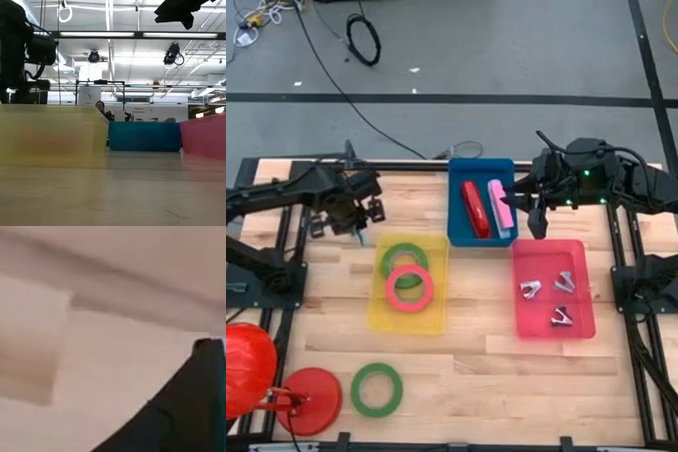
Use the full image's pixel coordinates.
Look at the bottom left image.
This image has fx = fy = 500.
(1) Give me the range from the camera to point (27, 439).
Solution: Its depth is about 20.6 cm.
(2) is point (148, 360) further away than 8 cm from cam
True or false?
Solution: true
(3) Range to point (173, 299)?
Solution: Somewhere near 17.9 cm.
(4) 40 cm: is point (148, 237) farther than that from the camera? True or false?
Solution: false
